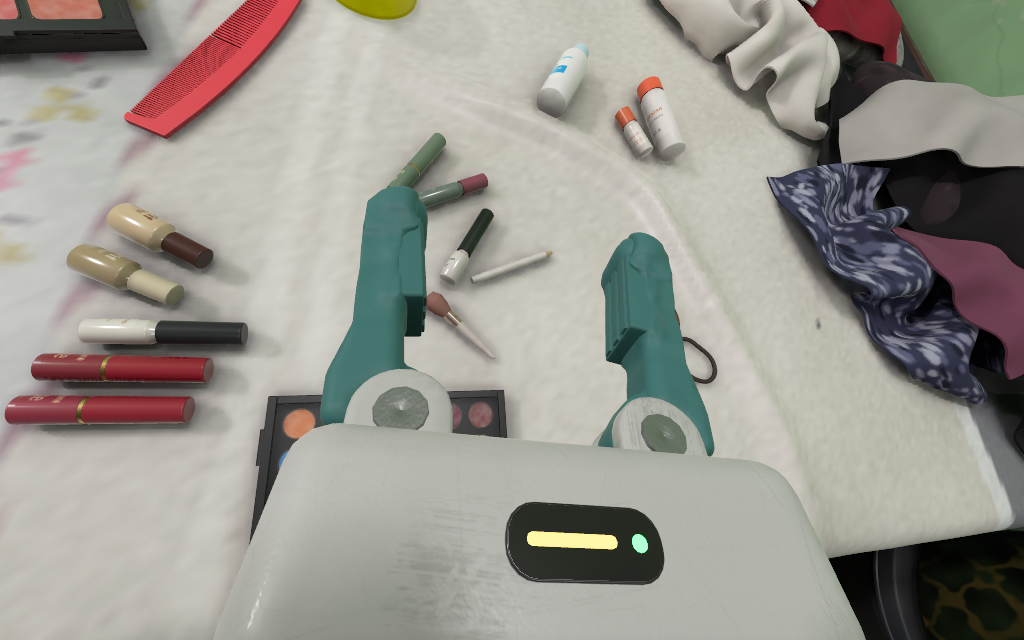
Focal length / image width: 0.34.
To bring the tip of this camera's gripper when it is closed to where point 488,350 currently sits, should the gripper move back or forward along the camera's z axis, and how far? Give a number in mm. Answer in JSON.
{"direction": "forward", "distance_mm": 221}

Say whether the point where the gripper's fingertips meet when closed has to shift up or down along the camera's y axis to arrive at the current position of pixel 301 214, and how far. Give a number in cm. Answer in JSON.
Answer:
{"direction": "up", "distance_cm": 6.9}

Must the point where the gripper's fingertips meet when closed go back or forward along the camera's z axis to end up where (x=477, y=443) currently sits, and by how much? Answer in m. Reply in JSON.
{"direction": "back", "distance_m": 0.071}

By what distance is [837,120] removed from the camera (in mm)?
713

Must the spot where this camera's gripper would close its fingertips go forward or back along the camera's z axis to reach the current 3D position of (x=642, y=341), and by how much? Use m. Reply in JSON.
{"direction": "back", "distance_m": 0.026}

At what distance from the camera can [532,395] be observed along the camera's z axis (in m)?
0.348

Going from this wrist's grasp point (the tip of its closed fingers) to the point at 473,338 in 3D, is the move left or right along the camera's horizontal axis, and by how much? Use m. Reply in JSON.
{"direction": "left", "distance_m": 0.038}

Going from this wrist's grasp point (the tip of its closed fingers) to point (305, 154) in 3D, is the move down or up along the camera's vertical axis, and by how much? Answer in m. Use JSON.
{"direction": "up", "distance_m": 0.131}

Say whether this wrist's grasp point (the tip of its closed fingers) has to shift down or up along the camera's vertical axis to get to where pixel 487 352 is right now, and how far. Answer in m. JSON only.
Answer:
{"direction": "down", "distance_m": 0.055}

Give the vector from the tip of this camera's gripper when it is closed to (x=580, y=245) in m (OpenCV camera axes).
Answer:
(0.074, -0.059, 0.305)

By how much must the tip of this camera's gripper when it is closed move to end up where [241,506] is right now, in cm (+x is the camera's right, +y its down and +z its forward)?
(-18.6, 15.1, 13.5)

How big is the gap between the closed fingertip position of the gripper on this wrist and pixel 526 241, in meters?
0.291

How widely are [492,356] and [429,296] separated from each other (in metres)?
0.078

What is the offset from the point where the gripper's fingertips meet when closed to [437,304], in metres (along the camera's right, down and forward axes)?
(-0.068, 0.011, 0.211)

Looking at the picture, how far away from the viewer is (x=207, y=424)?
26.4 cm

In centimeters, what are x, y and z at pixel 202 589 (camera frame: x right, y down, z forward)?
(-19.4, 16.9, 23.6)

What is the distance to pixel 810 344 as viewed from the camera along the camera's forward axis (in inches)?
19.63

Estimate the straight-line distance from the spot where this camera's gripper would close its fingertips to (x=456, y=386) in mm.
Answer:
230
